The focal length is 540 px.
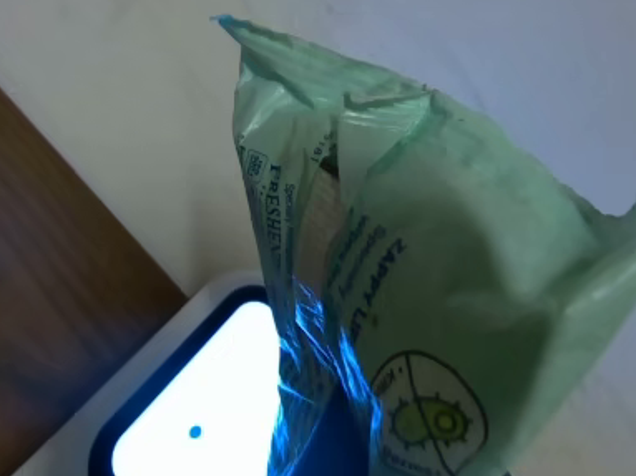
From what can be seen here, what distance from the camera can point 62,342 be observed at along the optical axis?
0.797 feet

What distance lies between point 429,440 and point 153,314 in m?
0.237

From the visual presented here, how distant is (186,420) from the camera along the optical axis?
0.588 feet

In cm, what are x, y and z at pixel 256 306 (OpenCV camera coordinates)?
(-2.2, 2.5, 20.5)

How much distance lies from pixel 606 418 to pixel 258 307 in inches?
7.01

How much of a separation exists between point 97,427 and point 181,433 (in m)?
0.025

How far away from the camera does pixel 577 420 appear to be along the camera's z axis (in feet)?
0.828

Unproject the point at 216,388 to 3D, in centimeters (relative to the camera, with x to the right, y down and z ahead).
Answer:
(-3.3, 5.1, 18.8)

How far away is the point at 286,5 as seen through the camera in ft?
0.712

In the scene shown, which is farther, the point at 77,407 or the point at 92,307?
the point at 92,307

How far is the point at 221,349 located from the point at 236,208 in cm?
8.9

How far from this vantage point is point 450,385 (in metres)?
0.059

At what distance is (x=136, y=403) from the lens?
0.563 ft

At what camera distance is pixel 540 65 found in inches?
7.60

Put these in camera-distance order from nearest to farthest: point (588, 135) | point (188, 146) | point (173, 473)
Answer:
point (173, 473) < point (588, 135) < point (188, 146)

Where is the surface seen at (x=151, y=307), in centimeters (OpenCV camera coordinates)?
(-8.1, 3.5, 28.1)

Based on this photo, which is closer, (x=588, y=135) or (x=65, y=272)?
(x=588, y=135)

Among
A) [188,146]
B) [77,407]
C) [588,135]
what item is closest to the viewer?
[588,135]

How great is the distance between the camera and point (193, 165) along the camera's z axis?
26.4cm

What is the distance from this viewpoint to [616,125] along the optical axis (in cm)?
19.2

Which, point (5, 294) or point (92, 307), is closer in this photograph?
point (5, 294)

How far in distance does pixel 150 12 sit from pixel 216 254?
115mm

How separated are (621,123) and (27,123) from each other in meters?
0.275
